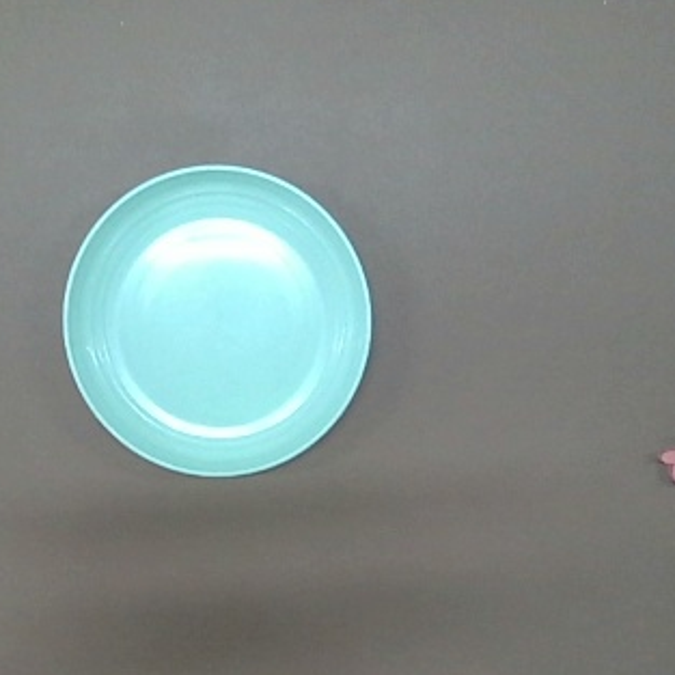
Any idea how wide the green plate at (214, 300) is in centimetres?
19.5 centimetres
